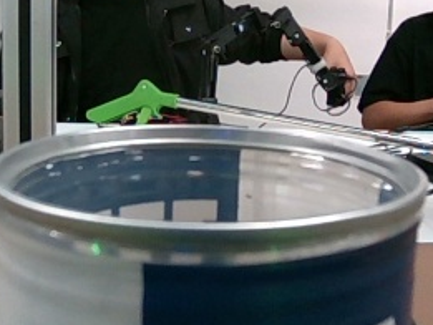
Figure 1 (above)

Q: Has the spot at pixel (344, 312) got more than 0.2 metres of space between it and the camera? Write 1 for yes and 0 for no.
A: 0
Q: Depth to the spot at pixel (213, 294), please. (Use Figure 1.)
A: about 0.092 metres
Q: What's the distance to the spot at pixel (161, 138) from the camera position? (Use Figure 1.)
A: about 0.172 metres
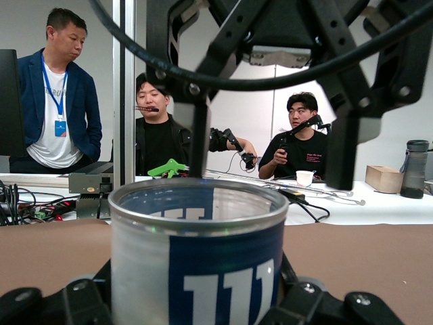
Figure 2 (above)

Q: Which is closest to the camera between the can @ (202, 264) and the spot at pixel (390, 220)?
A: the can @ (202, 264)
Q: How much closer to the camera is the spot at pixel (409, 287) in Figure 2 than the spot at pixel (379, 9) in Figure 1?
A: 3.215 metres
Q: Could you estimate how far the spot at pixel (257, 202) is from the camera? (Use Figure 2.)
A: about 0.143 metres
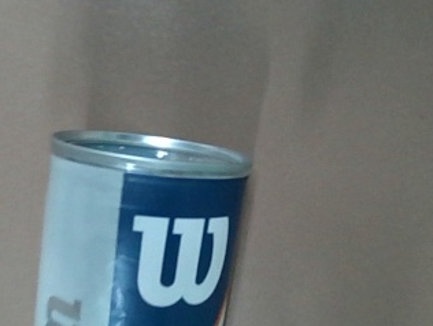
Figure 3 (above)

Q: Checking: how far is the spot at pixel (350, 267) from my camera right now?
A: about 0.245 metres
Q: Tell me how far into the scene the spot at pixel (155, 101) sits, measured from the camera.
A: about 0.234 metres
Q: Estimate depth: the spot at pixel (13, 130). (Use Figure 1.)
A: about 0.580 metres
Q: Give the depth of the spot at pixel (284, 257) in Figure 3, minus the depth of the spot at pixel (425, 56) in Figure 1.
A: -1.481 metres
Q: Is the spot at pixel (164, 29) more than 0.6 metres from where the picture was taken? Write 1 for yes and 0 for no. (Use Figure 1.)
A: 1
